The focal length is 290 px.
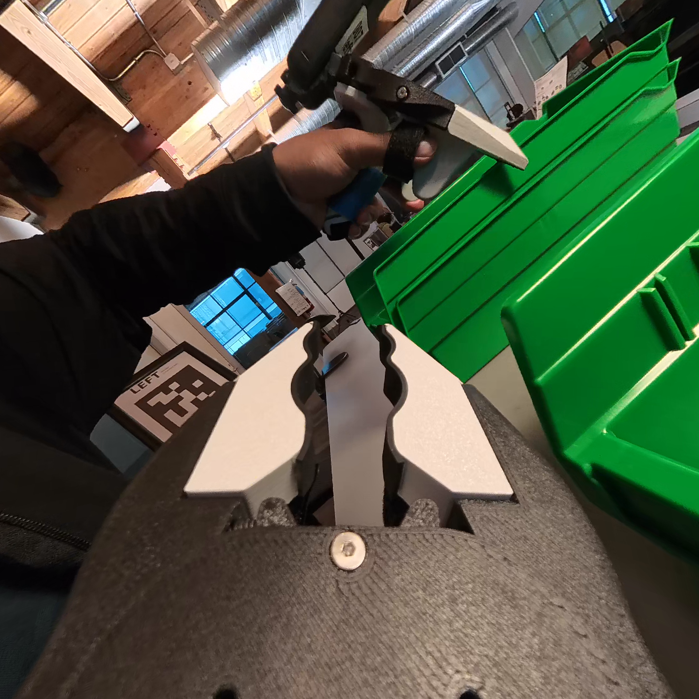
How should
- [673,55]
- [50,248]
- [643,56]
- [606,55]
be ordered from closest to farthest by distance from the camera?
1. [643,56]
2. [50,248]
3. [673,55]
4. [606,55]

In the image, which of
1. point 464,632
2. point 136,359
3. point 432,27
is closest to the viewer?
point 464,632

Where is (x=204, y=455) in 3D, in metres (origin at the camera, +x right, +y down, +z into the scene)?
(-0.034, 0.025, 0.070)

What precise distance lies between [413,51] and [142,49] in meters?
4.211

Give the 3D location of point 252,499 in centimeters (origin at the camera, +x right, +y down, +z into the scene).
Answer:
(-2.1, 3.2, 6.3)

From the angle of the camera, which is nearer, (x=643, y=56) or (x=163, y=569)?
(x=163, y=569)

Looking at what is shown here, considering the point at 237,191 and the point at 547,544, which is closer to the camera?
the point at 547,544

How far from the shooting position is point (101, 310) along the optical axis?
0.332 meters

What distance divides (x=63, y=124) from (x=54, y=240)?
3521mm

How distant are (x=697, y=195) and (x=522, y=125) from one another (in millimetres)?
280

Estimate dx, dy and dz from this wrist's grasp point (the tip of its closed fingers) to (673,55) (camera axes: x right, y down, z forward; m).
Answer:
(2.762, -2.488, 2.344)

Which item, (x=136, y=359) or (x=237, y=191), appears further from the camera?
(x=136, y=359)

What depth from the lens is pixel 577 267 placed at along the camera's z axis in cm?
9.2

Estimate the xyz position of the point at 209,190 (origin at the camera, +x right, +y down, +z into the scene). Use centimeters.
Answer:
(-13.5, -15.3, 28.3)

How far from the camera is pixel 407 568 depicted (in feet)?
0.159

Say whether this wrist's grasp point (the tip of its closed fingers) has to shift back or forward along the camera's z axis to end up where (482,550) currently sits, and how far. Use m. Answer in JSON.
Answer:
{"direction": "back", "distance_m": 0.102}

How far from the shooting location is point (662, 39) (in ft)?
0.717

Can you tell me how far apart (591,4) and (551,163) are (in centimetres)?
771.1

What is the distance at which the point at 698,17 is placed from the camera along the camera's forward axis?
2.267 meters

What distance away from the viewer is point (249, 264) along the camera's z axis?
13.15 inches

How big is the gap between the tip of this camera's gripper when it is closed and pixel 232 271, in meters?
0.250

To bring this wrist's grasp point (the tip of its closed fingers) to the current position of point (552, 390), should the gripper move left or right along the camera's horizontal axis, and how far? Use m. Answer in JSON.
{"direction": "right", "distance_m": 0.066}

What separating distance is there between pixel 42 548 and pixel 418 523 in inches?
10.03

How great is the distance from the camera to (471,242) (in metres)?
0.222

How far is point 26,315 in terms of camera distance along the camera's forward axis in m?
0.270

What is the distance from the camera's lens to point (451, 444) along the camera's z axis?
0.245 feet

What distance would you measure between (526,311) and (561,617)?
0.073 metres
